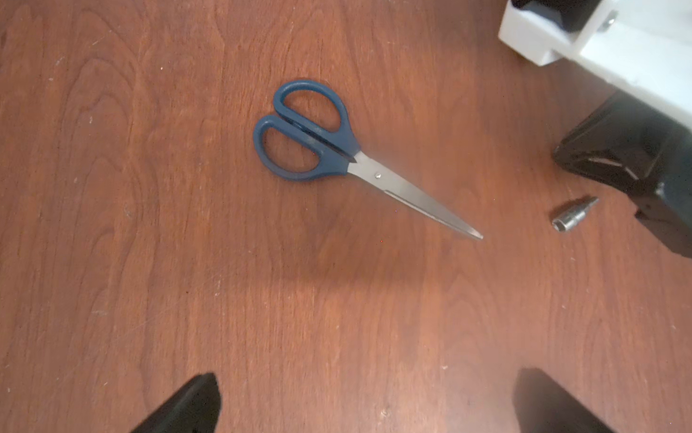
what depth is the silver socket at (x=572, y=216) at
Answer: 20.1 centimetres.
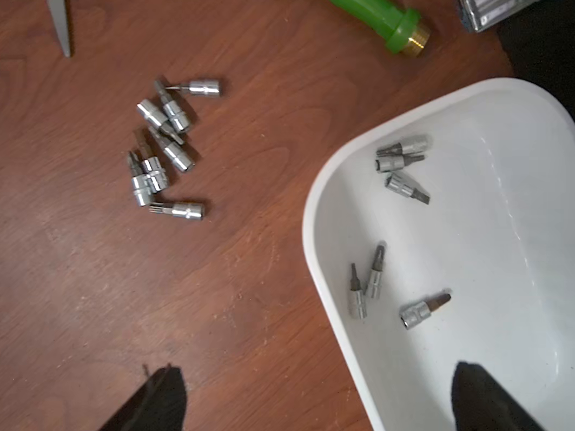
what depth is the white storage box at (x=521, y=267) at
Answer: 25.6 centimetres.
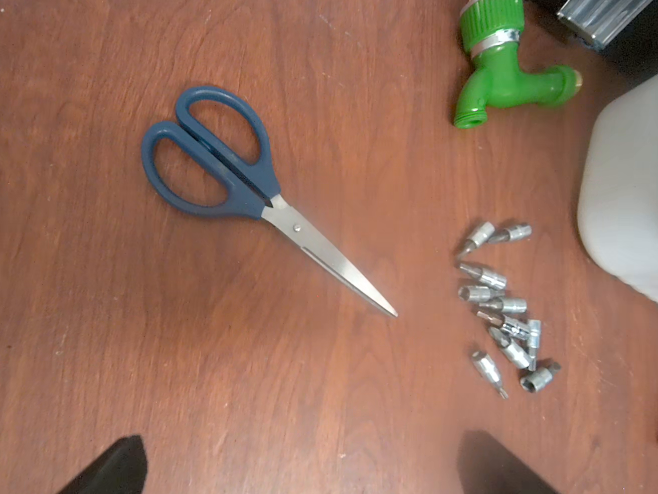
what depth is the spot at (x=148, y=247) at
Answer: 16.7 centimetres.
